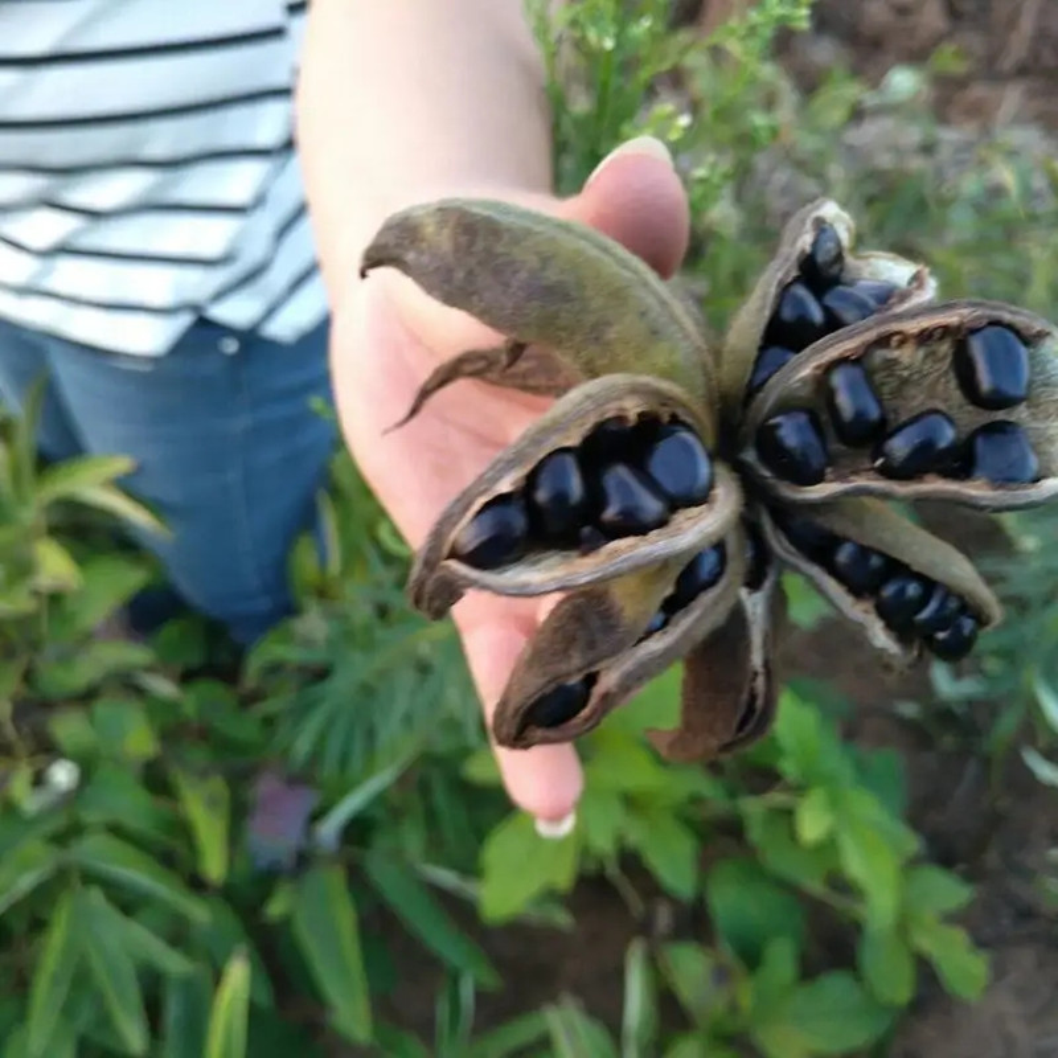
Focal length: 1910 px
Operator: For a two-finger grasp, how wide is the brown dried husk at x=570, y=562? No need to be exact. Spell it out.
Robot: two centimetres
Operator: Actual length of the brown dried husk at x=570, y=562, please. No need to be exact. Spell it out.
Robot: five centimetres
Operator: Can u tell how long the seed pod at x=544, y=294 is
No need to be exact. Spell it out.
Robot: five centimetres
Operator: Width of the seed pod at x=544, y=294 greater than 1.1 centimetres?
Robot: yes
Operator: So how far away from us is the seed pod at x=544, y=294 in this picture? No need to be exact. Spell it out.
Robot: twenty-seven centimetres
